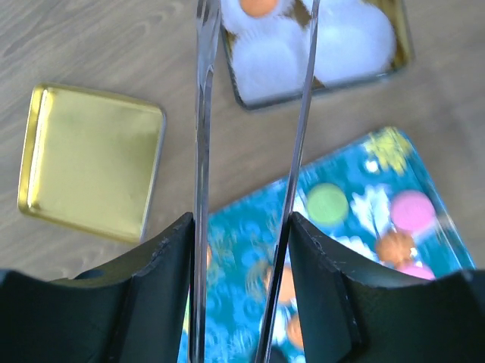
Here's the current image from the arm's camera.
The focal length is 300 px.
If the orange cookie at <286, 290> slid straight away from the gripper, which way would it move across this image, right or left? right
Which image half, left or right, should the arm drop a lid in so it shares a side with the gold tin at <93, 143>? left
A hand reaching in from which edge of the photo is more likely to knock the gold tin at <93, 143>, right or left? left
